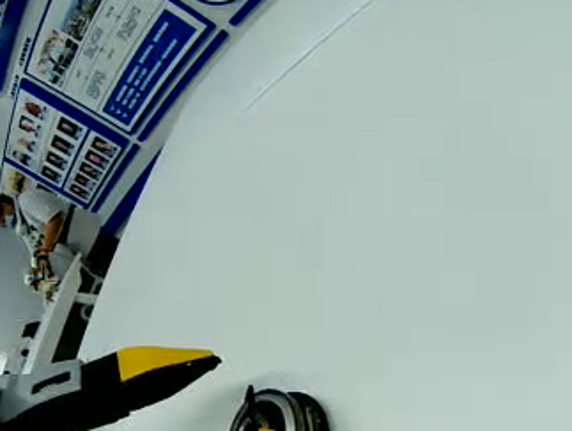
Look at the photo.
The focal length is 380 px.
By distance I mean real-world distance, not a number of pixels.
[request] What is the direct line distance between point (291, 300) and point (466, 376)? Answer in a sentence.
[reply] A string stretched from point (291, 300) to point (466, 376) would measure 0.11m.
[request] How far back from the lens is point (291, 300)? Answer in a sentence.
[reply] Point (291, 300) sits 0.19m from the camera.
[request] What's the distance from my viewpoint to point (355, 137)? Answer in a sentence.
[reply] From where the picture was taken, point (355, 137) is about 0.23m away.
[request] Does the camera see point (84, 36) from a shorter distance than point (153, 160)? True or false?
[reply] true
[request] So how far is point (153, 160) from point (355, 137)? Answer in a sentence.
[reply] The direct distance between point (153, 160) and point (355, 137) works out to 2.93m.
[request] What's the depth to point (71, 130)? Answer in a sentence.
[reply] In camera coordinates, point (71, 130) has a depth of 2.67m.
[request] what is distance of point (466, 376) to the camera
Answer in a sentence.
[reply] From the lens, point (466, 376) is about 0.10m away.
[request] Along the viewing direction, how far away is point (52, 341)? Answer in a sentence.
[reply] From where the picture was taken, point (52, 341) is about 1.57m away.
